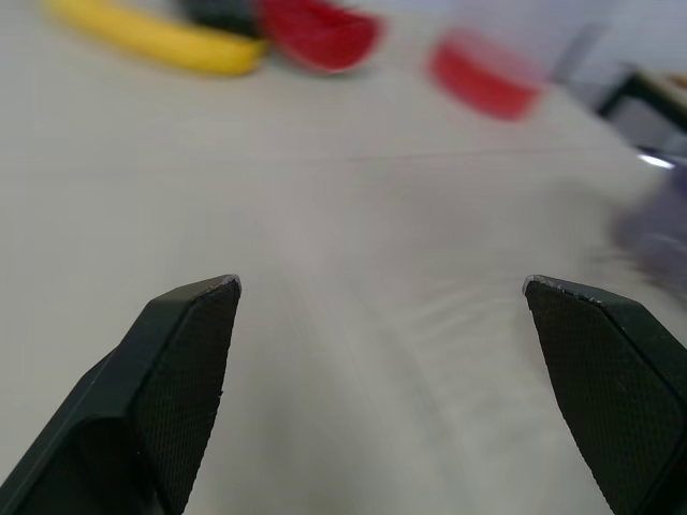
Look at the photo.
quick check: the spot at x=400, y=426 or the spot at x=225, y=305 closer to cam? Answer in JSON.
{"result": "spot at x=225, y=305"}
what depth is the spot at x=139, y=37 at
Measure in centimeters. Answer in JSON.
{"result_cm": 34.9}
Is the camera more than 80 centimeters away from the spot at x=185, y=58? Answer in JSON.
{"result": false}
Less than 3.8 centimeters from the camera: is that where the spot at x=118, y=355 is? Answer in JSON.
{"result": false}
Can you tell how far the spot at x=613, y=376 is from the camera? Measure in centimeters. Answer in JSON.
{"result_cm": 7.0}
